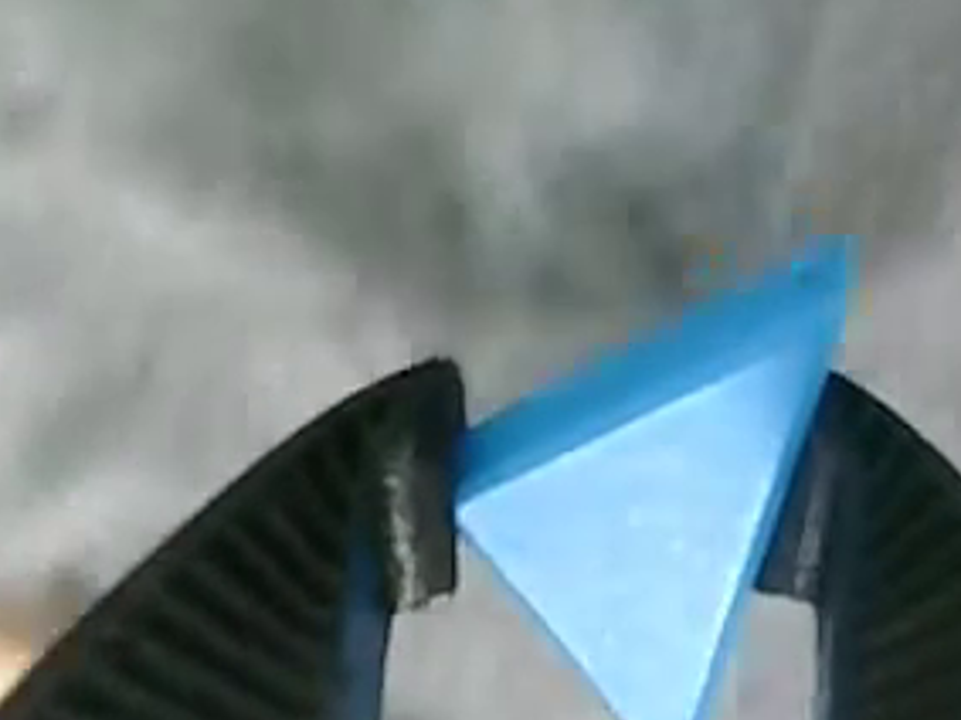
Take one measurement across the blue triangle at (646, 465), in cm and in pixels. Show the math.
Real span ≈ 2.2 cm
Edge pixels: (502, 415), (780, 513)
Span in the image = √((780 − 502)² + (513 − 415)²) = 295 px
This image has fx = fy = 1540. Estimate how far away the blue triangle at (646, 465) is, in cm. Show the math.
Depth = focal length × real span / span in the image = 1540 × 2.2 / 295 = 11.5 cm
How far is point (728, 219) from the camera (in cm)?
13.0
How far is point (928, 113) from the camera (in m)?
0.125
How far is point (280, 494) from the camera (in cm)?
10.7
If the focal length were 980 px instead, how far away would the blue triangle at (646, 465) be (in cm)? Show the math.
Depth = focal length × real span / span in the image = 980 × 2.2 / 295 = 7.3 cm
